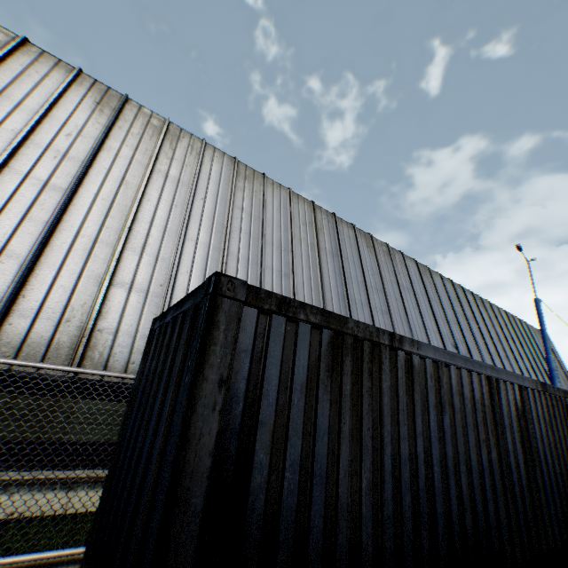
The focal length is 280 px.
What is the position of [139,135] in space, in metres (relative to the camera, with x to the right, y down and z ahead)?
(-4.93, -5.08, 9.71)

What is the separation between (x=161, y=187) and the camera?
9242mm

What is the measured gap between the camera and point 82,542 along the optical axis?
12.9ft

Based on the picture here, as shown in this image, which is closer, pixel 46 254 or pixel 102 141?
pixel 46 254

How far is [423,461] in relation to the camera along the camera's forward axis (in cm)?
320

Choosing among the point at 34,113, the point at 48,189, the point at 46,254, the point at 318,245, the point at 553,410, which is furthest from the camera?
the point at 318,245

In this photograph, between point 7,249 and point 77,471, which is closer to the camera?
point 77,471

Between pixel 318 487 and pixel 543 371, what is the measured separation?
30753 millimetres

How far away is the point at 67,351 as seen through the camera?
586 cm

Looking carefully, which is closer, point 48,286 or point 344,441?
point 344,441

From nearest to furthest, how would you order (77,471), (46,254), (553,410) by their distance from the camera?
(77,471), (553,410), (46,254)

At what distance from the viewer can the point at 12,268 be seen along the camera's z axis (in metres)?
5.98

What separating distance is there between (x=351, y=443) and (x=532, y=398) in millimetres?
4967

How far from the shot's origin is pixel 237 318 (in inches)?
90.0

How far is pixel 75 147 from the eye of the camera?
810 cm

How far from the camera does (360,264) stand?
1434 cm

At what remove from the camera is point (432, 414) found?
11.5 ft

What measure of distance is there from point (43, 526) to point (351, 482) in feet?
16.0

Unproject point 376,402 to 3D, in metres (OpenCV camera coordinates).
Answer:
(0.99, 1.27, 3.04)

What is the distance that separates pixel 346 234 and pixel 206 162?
303 inches

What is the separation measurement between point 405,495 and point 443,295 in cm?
1841

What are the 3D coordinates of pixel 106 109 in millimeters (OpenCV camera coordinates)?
(-5854, -5766, 9391)

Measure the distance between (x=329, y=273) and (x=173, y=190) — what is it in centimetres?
696
